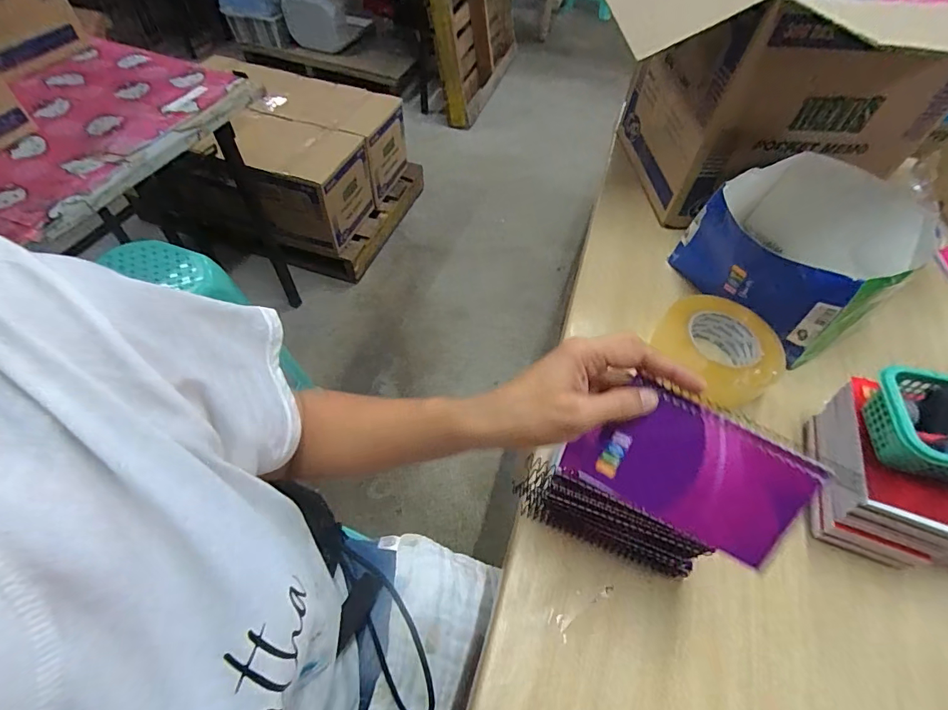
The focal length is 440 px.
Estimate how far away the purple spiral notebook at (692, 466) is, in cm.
28.4
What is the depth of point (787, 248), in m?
0.500
